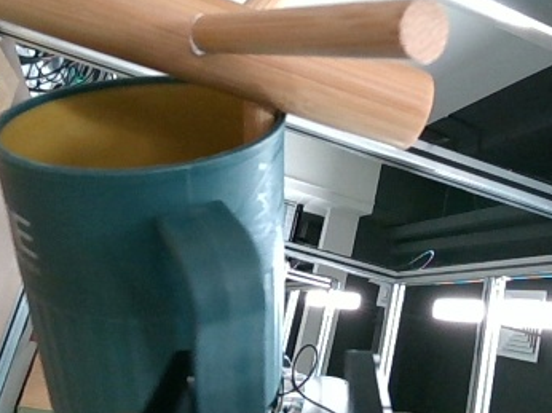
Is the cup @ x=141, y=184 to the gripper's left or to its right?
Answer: Left
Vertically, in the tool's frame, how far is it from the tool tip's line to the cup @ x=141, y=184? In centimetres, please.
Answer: 5.6 cm up
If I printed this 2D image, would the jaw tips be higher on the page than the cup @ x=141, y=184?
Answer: No
